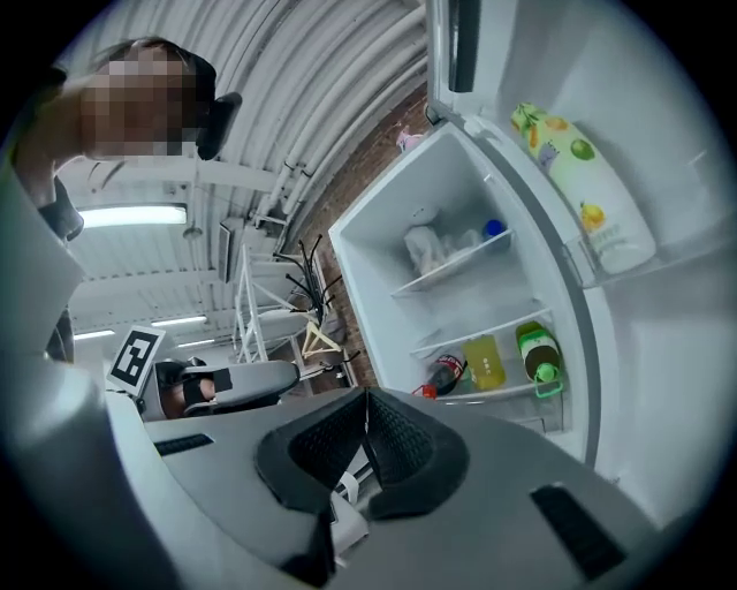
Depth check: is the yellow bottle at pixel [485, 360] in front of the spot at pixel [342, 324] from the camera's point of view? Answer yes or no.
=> Yes
